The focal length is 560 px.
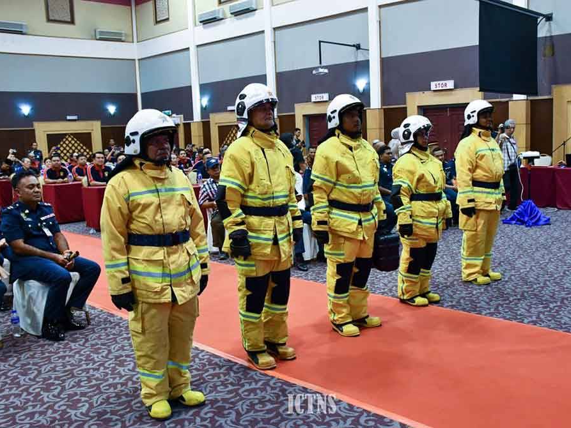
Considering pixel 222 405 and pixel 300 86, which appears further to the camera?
pixel 300 86

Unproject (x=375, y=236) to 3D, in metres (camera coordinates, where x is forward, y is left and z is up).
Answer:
(4.59, -0.74, -0.19)

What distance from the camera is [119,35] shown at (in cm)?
2004

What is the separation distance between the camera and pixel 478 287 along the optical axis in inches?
216

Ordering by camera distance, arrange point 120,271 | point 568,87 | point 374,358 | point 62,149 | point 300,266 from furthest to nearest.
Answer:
point 62,149, point 568,87, point 300,266, point 374,358, point 120,271

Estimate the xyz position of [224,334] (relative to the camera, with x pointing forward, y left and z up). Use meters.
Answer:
(4.49, 0.49, -0.97)

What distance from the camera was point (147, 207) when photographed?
2999mm

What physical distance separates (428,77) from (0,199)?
406 inches

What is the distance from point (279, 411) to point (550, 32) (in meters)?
11.0

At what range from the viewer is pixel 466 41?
12.5 m

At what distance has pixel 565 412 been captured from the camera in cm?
301

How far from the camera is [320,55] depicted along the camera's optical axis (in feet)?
46.8

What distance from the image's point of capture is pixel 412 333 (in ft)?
14.1

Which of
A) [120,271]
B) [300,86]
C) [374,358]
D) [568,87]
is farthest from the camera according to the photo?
[300,86]

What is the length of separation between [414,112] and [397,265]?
9.51 meters

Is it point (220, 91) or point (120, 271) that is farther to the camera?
point (220, 91)

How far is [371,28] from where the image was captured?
13952 mm

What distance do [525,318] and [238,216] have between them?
2641 millimetres

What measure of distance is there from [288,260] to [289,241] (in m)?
0.13

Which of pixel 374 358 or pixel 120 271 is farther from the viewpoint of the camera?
pixel 374 358

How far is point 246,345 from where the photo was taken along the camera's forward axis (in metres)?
3.81

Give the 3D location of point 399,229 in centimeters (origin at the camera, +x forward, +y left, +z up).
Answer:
(480, -99, -13)

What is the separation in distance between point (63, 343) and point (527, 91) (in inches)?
382
